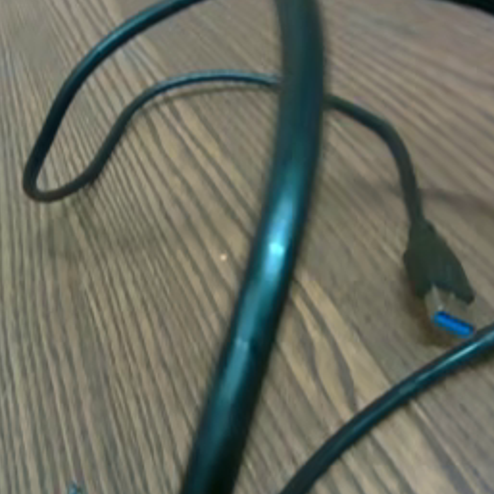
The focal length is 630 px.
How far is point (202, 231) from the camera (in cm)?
22.7
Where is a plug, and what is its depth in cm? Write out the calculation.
Location: (441, 283)
Edge pixels: (414, 295), (462, 266)
Size in the image = sqrt((462 - 414)^2 + (295 - 266)^2) = 56 px
True size: about 1.8 cm
Depth = focal length * true size / size in the image = 630 * 1.8 / 56 = 20.2 cm
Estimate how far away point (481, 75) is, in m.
0.275
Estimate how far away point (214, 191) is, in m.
0.244
